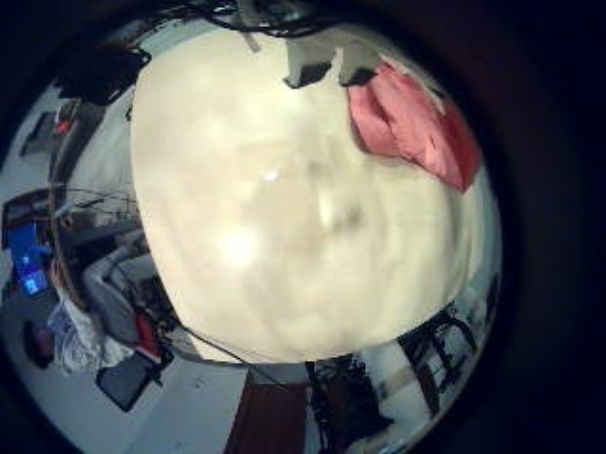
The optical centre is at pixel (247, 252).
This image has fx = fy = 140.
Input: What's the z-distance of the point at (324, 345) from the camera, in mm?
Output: The point at (324, 345) sits about 206 mm away.
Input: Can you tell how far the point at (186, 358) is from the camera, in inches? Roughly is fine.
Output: Close to 57 in.
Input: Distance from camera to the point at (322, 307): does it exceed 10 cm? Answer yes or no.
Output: yes
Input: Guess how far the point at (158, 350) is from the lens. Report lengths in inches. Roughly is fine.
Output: Estimated at 31 in.
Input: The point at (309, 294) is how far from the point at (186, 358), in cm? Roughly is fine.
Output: Approximately 203 cm.
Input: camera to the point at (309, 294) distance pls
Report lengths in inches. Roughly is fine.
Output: Somewhere near 7 in.
